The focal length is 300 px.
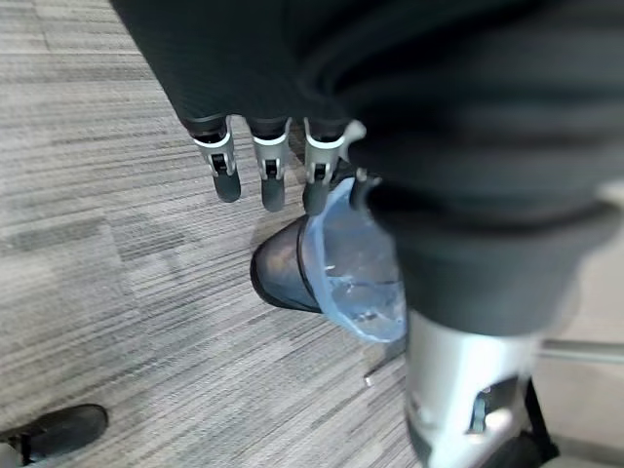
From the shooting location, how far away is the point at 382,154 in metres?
0.061

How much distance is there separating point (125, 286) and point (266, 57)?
54.9cm

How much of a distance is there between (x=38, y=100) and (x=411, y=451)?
106.4cm

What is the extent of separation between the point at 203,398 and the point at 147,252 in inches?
11.01

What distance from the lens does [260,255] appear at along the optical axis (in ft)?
1.987

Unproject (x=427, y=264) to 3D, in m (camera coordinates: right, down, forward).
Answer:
(0.023, 0.003, 0.064)

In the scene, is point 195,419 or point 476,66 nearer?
point 476,66

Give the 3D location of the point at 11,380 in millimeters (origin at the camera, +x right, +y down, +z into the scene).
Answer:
(-434, 182, 424)

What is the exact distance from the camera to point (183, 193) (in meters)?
0.568

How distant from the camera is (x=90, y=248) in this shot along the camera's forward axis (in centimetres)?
48.8

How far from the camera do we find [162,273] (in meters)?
0.538

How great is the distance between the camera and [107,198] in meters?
0.506

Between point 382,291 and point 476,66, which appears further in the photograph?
point 382,291

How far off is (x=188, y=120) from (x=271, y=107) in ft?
0.122

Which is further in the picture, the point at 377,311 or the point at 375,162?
the point at 377,311

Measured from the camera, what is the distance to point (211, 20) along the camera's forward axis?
0.060 metres

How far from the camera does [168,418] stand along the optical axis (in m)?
0.520
